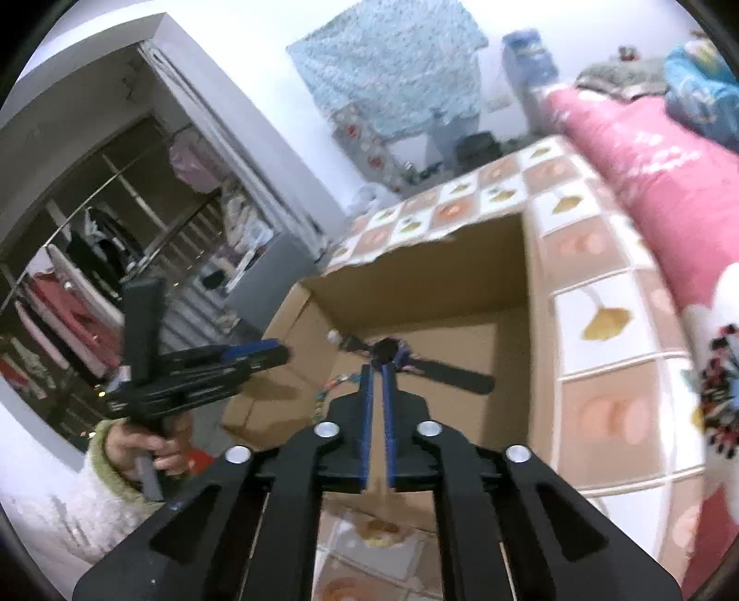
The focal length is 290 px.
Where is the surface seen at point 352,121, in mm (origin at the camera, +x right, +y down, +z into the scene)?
(-176, -1241, 1645)

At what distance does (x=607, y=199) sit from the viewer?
0.873 ft

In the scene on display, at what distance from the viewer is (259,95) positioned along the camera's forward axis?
4.348ft

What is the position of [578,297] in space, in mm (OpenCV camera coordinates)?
(199, -7, 231)

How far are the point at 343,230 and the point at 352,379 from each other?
68.58 inches

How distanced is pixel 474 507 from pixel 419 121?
7.006 feet

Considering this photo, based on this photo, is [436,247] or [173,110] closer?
[436,247]

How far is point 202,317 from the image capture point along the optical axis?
2.21 m

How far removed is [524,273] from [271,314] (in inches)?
61.65

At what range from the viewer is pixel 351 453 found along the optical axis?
75 millimetres

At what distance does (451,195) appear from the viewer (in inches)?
21.12

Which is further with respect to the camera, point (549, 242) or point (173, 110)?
point (173, 110)

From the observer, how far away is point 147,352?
0.496ft

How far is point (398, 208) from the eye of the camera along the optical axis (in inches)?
25.39

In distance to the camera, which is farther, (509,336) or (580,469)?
(509,336)

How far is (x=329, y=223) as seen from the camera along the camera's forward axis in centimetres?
194.0

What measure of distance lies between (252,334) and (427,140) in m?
1.88

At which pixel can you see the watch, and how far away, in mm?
[393,354], 323 mm

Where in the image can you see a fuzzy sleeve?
[69, 499]
